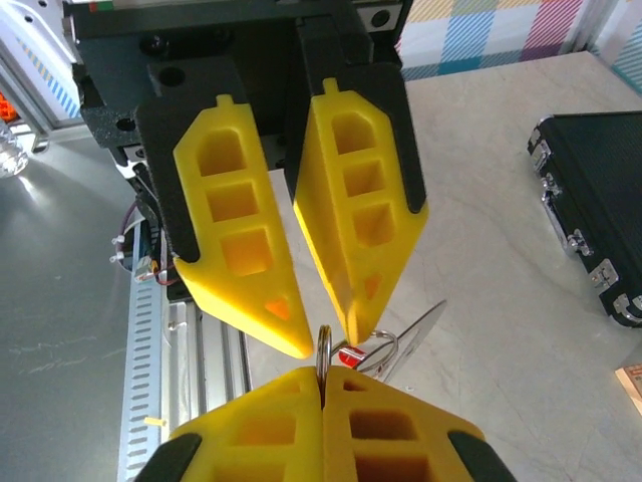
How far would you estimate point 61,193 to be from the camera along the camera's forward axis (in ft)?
1.96

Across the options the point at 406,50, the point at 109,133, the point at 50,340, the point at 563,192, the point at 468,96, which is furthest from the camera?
the point at 406,50

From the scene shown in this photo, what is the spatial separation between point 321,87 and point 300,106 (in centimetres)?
1.3

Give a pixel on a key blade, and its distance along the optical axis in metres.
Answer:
(416, 325), 0.451 metres

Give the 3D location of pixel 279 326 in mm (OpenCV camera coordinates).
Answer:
(-9, 20, 93)

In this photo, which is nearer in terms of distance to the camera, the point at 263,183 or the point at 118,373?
the point at 263,183

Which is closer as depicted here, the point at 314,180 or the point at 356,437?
the point at 356,437

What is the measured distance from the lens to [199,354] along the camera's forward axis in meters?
0.45

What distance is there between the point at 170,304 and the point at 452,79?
613 millimetres

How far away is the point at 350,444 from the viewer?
61 millimetres

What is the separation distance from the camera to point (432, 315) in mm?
457

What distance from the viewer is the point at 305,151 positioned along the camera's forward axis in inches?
4.54

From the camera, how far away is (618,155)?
49.4cm

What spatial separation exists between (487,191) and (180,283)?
0.44 meters

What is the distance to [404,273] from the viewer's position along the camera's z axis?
49.2 centimetres

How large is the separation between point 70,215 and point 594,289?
2.312 ft

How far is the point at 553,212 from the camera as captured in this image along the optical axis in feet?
1.71

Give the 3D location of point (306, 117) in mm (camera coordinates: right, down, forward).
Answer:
(-3, -34, 106)
